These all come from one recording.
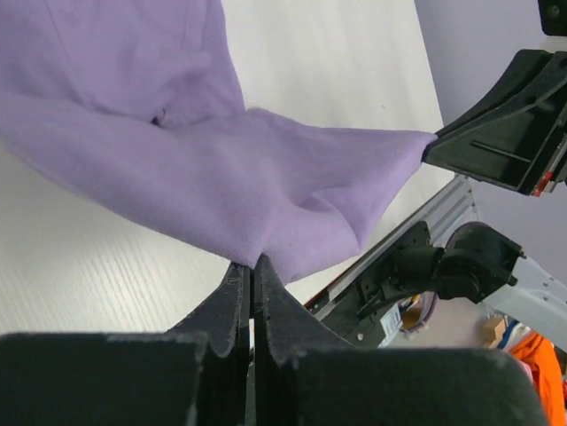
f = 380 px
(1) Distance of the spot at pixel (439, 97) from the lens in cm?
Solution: Maybe 76cm.
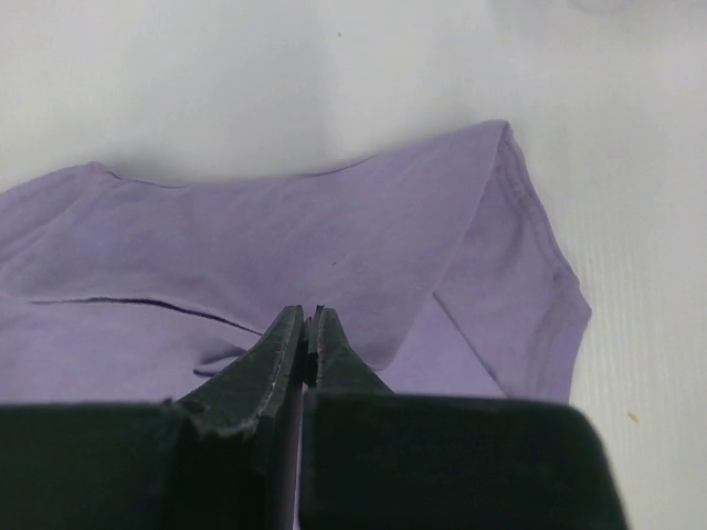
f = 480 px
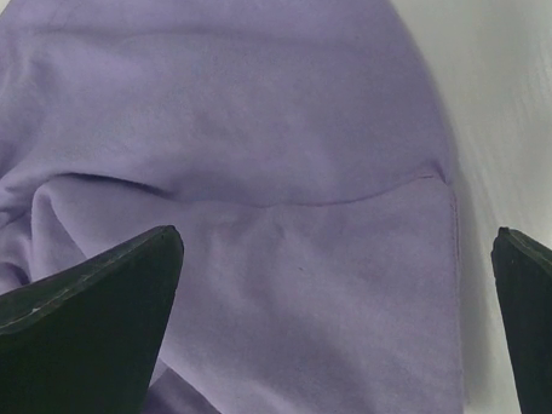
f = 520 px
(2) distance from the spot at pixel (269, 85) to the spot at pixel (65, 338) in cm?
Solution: I'd say 14cm.
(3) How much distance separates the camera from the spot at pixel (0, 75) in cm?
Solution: The camera is 27cm from the spot at pixel (0, 75).
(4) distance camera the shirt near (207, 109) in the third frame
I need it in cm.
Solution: 23cm from the camera.
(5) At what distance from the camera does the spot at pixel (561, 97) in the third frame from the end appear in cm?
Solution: It's roughly 28cm from the lens.
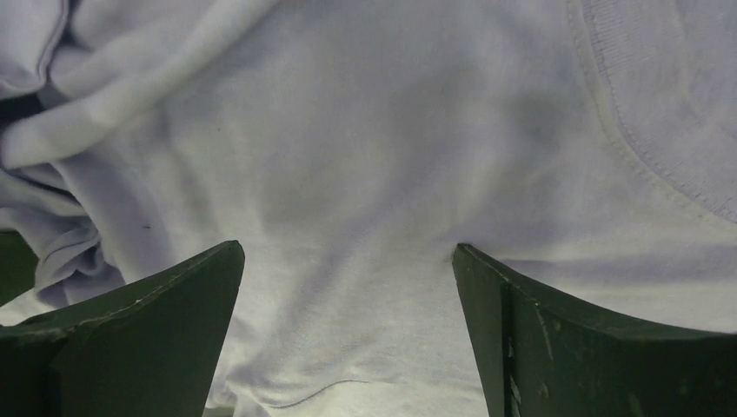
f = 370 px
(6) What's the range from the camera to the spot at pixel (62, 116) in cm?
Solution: 15cm, roughly.
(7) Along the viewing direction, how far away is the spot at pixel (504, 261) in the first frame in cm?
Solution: Looks like 47cm.
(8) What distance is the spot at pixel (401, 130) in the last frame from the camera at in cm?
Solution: 13cm or so.
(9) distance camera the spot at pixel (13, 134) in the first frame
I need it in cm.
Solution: Around 22cm.
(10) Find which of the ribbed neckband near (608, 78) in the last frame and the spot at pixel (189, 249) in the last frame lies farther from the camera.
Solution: The spot at pixel (189, 249) in the last frame is the farther one.
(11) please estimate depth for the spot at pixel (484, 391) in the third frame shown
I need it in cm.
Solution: Estimated at 21cm.
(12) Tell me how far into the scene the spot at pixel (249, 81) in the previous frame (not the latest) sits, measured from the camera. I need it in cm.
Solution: 22cm or so.
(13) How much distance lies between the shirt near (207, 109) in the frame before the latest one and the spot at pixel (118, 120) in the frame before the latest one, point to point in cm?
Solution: Around 4cm.
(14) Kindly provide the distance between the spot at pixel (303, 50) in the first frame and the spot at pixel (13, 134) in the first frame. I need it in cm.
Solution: About 35cm, straight-line.
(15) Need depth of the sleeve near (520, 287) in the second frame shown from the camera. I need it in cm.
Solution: Somewhere near 29cm.
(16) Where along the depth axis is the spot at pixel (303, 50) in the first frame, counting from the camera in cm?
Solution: Approximately 47cm.
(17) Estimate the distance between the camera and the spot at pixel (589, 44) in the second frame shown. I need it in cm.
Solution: Depth: 29cm.
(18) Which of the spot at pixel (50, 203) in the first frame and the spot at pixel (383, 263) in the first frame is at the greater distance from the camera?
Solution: Farther: the spot at pixel (383, 263) in the first frame
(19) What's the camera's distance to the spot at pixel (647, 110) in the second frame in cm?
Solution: Looks like 29cm.
